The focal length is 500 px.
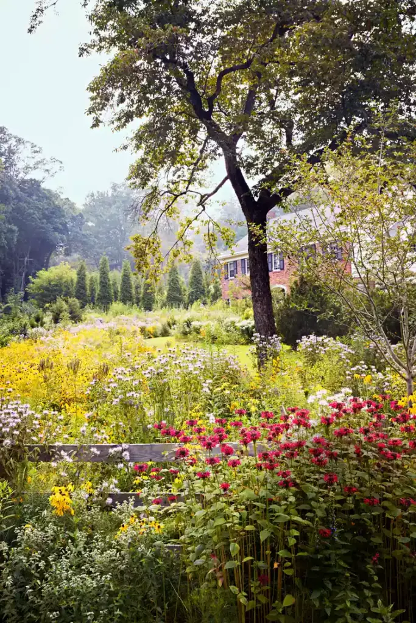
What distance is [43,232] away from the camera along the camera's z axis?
3238 centimetres

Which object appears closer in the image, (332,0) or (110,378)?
(110,378)

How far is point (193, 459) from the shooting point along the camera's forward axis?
2975mm

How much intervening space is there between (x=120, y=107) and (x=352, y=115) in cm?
432

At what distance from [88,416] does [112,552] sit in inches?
107

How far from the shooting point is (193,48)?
9.01 metres

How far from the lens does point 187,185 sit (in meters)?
10.5

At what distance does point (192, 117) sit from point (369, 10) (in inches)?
145

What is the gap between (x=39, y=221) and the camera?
31.9 metres

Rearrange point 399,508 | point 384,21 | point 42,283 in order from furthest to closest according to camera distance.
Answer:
point 42,283, point 384,21, point 399,508

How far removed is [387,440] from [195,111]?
26.3ft

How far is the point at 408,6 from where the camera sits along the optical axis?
864cm

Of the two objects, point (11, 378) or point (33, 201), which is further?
point (33, 201)

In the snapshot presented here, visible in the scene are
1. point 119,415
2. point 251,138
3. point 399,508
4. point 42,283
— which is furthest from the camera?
point 42,283

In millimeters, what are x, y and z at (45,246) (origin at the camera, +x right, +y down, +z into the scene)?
(-10781, -4341, 33031)

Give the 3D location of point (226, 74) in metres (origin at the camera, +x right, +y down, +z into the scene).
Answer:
(0.39, -4.94, 10.37)

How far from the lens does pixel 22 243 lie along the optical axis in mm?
31297

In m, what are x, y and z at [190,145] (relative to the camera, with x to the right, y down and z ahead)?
(-0.36, -3.56, 10.66)

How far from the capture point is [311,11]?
8.90m

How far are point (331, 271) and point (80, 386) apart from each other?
11.9 ft

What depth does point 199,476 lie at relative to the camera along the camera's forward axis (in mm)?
2471

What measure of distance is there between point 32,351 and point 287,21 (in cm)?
752

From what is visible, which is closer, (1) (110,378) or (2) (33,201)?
(1) (110,378)
